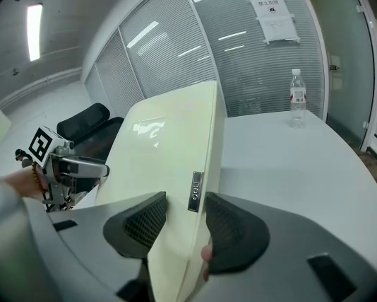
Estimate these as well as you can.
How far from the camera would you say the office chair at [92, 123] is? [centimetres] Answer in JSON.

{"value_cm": 50.6}

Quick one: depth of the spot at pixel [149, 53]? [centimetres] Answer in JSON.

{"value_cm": 99.2}

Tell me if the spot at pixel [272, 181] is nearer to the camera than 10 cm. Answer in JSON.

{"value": false}

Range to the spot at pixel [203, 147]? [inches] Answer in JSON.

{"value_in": 4.3}

